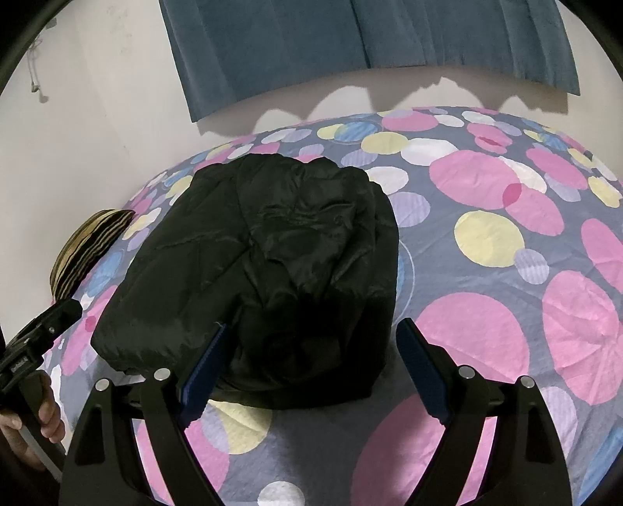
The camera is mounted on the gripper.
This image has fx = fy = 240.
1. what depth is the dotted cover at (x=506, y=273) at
7.5 inches.
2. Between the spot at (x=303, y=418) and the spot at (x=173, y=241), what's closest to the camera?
The spot at (x=303, y=418).
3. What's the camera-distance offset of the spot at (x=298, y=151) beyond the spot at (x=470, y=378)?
17.7 inches.
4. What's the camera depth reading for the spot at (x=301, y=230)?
7.3 inches.
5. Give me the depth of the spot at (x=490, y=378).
5.2 inches.
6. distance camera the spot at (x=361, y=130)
19.9 inches.
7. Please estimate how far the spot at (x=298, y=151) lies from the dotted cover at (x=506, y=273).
18.9 inches.
